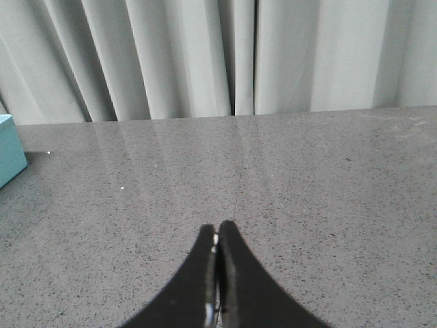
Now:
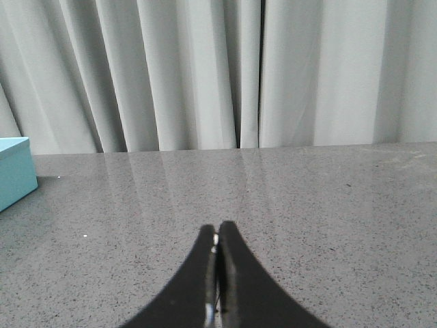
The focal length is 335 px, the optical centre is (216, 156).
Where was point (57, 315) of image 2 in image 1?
[62, 313]
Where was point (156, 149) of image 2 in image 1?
[147, 117]
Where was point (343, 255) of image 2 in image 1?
[344, 241]
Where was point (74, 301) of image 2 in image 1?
[78, 297]
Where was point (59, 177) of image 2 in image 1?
[48, 152]
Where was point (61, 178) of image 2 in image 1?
[51, 154]
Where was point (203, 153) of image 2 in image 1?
[196, 122]
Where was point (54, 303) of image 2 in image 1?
[58, 300]
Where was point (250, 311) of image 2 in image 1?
on the gripper
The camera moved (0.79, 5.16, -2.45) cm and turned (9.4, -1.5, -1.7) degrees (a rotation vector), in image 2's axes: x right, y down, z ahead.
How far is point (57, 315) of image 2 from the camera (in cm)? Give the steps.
Match in image 1: (62, 313)
Lens distortion: small
Corrected for the turn = (62, 313) rotated by (-9.4, 1.5, 1.7) degrees = (52, 379)
Shift in y = 379 − 315 = 64 px
Pixels from centre = 379 − 156 = 223 px
Depth = (focal length × move down − pixels from centre × move ahead) ÷ shift = (335 × 5.16 − 223 × (-2.45)) ÷ 64 = (1728.6 − (-546.35)) ÷ 64 = 2274.95 ÷ 64 = 35.5 cm
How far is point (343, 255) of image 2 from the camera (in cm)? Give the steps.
Match in image 1: (344, 241)
Lens distortion: small
Corrected for the turn = (344, 241) rotated by (-9.4, 1.5, 1.7) degrees = (359, 308)
Shift in y = 308 − 255 = 53 px
Pixels from centre = 308 − 156 = 152 px
Depth = (focal length × move down − pixels from centre × move ahead) ÷ shift = (335 × 5.16 − 152 × (-2.45)) ÷ 53 = (1728.6 − (-372.4)) ÷ 53 = 2101 ÷ 53 = 39.6 cm
